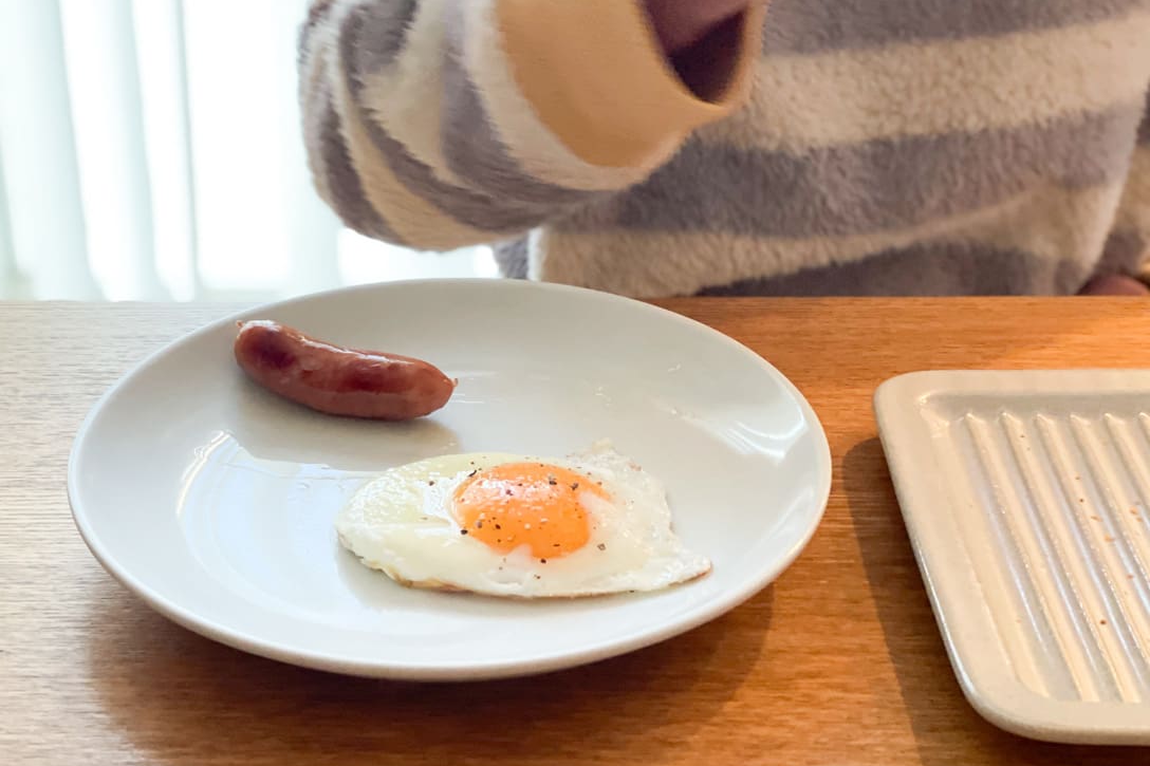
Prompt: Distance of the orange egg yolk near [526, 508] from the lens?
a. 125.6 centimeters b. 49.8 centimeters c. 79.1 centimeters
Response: b. 49.8 centimeters

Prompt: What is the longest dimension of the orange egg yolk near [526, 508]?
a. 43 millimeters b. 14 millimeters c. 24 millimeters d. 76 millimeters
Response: a. 43 millimeters

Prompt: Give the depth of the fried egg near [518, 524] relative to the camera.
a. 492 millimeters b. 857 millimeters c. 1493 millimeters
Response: a. 492 millimeters

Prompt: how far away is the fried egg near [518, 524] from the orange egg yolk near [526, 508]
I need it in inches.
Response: 0.3 inches

